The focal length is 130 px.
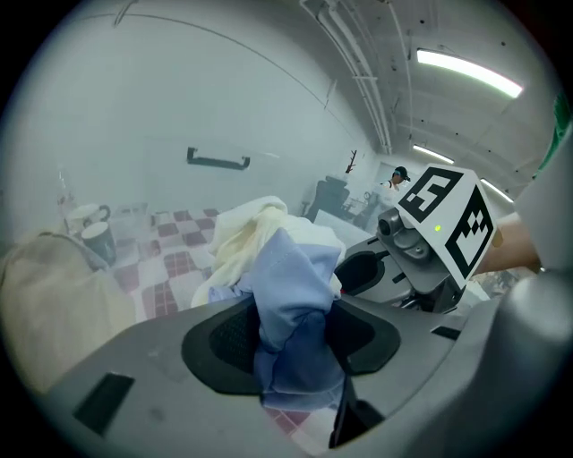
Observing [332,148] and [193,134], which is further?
[332,148]

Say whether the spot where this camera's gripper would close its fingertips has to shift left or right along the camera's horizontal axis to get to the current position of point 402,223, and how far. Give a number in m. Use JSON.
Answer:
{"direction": "right", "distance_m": 0.106}

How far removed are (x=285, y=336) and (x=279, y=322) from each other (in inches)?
0.44

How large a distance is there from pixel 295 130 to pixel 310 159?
0.553m

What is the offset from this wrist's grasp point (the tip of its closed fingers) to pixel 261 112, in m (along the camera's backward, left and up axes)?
(-1.028, 0.285, 1.256)

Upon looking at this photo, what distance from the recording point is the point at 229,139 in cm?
108.1

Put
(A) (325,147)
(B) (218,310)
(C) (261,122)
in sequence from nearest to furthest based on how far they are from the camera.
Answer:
(B) (218,310), (C) (261,122), (A) (325,147)

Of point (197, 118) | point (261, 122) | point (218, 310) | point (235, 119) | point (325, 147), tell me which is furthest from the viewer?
point (325, 147)

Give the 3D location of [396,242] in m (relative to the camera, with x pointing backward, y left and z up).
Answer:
(-0.110, -0.103, -0.014)

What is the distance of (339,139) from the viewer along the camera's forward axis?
7.393 feet

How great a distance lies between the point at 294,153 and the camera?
1.704 m

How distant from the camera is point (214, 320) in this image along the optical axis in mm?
59

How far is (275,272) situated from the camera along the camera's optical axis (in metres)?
0.076

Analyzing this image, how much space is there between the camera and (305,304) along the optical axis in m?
0.069

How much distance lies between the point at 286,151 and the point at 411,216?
70.62 inches

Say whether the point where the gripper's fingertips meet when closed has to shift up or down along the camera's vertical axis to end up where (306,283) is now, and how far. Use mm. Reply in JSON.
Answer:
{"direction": "up", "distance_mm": 22}

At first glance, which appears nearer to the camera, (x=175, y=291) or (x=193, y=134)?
(x=175, y=291)

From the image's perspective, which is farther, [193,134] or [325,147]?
[325,147]

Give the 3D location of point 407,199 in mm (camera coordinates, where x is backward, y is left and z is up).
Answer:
(-116, -127, 31)

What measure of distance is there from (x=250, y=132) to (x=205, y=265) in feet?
4.562

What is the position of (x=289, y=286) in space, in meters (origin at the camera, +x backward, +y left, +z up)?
(-0.072, -0.001, -0.033)

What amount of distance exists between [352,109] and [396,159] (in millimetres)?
2765

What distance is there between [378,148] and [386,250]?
5600 mm

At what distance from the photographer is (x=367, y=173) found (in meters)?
4.045

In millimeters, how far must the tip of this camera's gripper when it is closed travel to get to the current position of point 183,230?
460

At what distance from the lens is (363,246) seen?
162mm

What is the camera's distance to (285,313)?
0.068 m
